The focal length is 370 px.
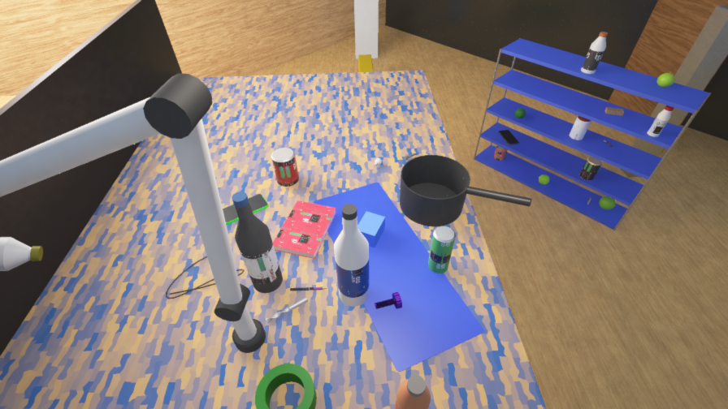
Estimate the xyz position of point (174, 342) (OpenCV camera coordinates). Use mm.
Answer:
(-434, 317, 852)

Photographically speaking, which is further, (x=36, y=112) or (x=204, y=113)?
(x=36, y=112)

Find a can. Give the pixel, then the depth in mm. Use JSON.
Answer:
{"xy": [441, 249], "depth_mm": 902}

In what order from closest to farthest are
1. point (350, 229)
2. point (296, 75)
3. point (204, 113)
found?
point (204, 113) → point (350, 229) → point (296, 75)

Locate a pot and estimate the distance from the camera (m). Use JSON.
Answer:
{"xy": [439, 185], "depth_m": 1.219}

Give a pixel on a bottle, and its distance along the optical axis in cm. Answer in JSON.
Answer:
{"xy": [256, 247], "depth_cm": 81.7}

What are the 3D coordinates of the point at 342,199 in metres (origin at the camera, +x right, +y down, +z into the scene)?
(-0.068, -0.017, 1.181)

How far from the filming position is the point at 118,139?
0.43 metres

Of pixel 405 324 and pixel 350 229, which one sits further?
pixel 405 324

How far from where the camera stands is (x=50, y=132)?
39.36 inches

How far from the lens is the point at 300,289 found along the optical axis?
3.088 ft

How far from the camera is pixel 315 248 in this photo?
1.02m

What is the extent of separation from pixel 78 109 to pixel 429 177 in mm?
1083

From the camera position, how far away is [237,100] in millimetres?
1643

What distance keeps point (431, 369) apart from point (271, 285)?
1.395ft

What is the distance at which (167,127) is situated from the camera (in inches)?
16.45

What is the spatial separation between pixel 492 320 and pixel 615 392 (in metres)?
0.96

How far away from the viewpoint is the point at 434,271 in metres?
0.97

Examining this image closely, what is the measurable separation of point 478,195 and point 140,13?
146.1 cm

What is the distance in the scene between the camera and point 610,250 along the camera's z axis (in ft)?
6.28
